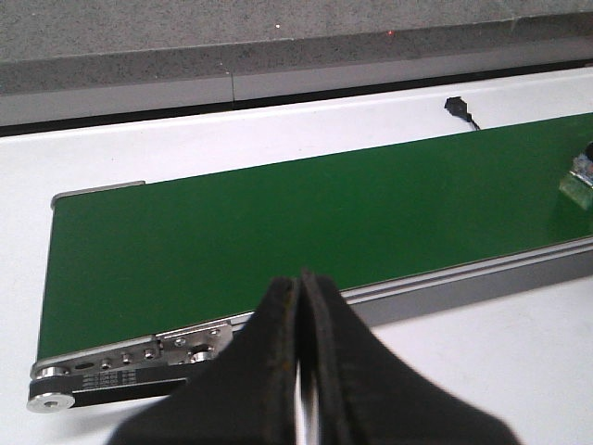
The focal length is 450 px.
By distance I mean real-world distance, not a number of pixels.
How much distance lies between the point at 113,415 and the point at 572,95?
2.219 ft

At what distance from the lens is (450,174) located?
428 mm

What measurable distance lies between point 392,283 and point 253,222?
124 millimetres

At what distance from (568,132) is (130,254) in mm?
441

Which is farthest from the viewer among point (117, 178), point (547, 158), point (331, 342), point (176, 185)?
point (117, 178)

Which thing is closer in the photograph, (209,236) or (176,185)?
(209,236)

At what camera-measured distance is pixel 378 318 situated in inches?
15.29

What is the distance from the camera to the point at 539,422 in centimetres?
35.0

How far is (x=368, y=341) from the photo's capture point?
0.08 metres

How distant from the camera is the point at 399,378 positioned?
2.74 inches

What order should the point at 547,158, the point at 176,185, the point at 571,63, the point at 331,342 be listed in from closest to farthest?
the point at 331,342
the point at 176,185
the point at 547,158
the point at 571,63

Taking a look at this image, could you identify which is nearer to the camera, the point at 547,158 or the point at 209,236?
the point at 209,236

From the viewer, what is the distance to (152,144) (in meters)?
0.55

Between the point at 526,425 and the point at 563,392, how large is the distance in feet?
0.15

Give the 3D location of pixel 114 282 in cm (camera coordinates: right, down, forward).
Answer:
(-13.7, 6.0, 34.3)

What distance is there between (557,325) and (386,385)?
40.9 cm

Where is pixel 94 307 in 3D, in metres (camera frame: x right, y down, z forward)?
(-0.146, 0.075, 0.328)

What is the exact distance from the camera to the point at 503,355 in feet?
1.26

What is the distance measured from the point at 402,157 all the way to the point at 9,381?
0.39 metres

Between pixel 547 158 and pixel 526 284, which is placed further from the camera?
pixel 547 158

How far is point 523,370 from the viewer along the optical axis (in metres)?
0.38

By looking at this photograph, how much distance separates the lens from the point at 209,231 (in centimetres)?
37.8

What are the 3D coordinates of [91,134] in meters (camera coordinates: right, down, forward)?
(-0.250, -0.082, 0.556)
